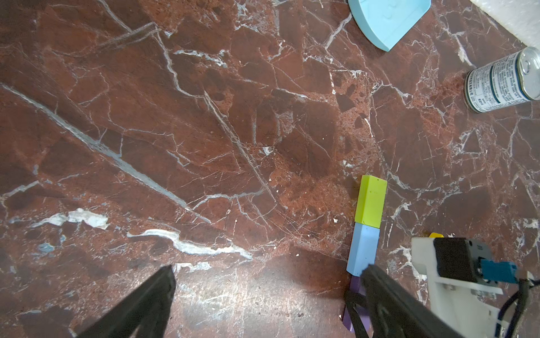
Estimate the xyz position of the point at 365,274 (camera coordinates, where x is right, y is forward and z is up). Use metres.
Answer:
(0.047, 0.093, -0.049)

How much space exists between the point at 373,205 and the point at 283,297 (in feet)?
0.510

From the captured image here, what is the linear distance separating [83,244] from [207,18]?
247mm

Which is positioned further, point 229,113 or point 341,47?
point 341,47

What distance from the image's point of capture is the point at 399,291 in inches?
2.85

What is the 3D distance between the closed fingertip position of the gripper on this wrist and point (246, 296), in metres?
0.144

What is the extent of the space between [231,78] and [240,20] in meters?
0.067

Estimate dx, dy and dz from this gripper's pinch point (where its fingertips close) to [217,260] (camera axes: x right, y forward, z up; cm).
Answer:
(-5.6, 10.8, -4.2)

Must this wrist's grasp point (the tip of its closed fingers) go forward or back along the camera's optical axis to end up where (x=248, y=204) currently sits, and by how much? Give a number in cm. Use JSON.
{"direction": "forward", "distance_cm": 12.0}

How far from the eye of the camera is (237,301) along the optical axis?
20.8cm

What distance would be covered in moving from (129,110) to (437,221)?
439mm

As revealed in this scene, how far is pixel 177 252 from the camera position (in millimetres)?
193

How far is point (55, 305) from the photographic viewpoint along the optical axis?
0.165 metres

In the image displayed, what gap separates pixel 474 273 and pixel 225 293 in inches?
8.60

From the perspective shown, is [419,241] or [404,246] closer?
[419,241]

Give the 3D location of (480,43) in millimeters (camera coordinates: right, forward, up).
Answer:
(387, 346, 214)

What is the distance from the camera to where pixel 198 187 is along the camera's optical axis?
20.1 centimetres

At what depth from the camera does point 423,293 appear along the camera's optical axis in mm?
283

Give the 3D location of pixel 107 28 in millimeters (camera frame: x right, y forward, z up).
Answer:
(-158, 184, 128)

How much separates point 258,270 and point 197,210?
3.68 inches

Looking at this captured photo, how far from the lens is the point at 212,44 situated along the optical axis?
212 mm

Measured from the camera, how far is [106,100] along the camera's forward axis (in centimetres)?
18.2

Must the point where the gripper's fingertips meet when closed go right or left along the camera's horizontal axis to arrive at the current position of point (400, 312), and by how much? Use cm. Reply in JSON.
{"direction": "right", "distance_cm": 4.7}

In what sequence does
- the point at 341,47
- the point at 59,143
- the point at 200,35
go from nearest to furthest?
the point at 59,143 < the point at 200,35 < the point at 341,47

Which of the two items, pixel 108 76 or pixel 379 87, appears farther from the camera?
pixel 379 87

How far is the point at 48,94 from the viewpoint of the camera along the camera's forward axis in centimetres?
17.0

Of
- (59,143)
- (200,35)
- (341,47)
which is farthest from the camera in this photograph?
(341,47)
